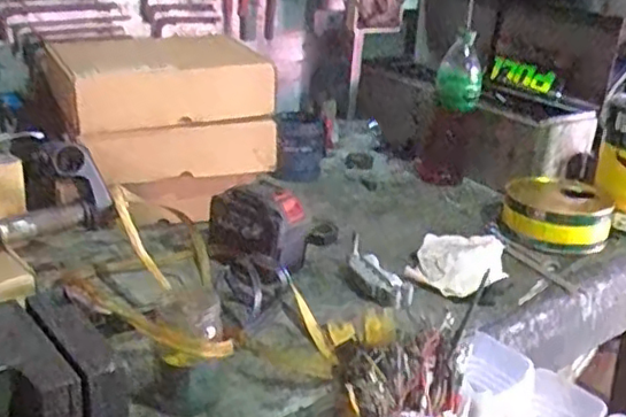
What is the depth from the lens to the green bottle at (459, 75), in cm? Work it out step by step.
Edges: (466, 28), (456, 110)
Actual size across the view ≈ 14.4 cm
Size in pixels = √((466 − 456)² + (110 − 28)²) = 83 px
Focal length ≈ 720 px
Depth = focal length × actual size / size in pixels = 720 × 14.4 / 83 = 124.9 cm
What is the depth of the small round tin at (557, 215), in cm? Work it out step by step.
Edges: (501, 208), (611, 222)
Actual size across the view ≈ 17.6 cm
Size in pixels = √((611 − 501)² + (222 − 208)²) = 111 px
Depth = focal length × actual size / size in pixels = 720 × 17.6 / 111 = 114.2 cm
